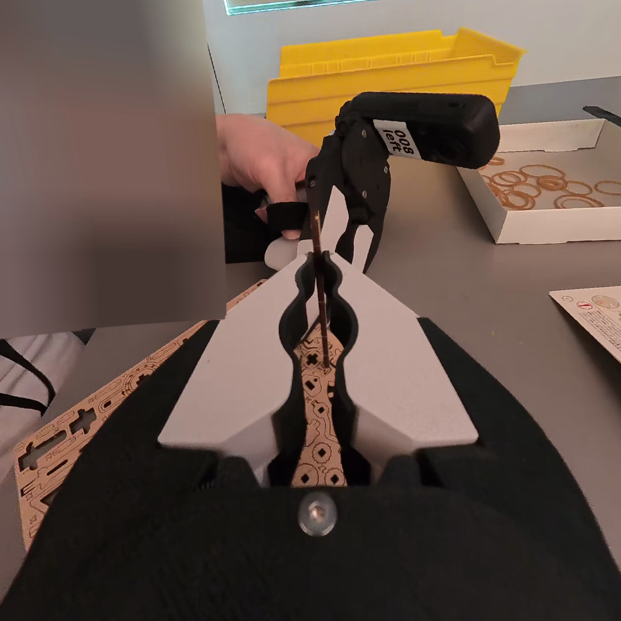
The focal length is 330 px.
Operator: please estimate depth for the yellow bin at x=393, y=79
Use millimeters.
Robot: 341 millimetres.
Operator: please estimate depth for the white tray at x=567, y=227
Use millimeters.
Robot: 256 millimetres.
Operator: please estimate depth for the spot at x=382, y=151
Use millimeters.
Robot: 247 millimetres.
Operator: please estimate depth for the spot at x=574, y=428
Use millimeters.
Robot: 175 millimetres.
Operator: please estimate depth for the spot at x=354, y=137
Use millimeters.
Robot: 215 millimetres.
